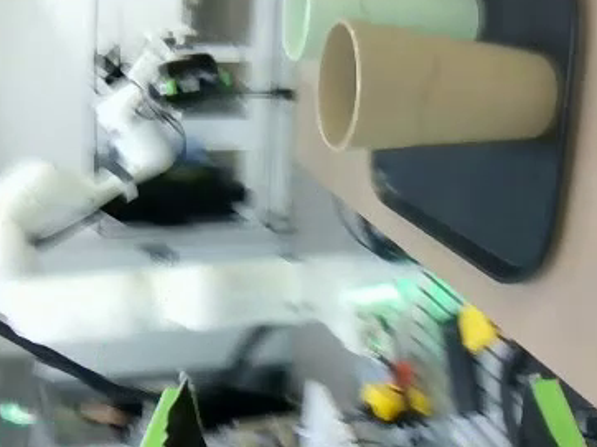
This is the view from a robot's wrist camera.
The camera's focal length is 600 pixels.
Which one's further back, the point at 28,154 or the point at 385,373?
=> The point at 28,154.
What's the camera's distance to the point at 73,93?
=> Around 401.4 centimetres.
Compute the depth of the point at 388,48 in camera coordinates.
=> Around 34.5 centimetres.
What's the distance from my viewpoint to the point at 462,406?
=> Around 77.4 centimetres.
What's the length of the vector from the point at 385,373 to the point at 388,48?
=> Around 75.7 centimetres.
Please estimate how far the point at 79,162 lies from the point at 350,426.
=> Around 356.8 centimetres.
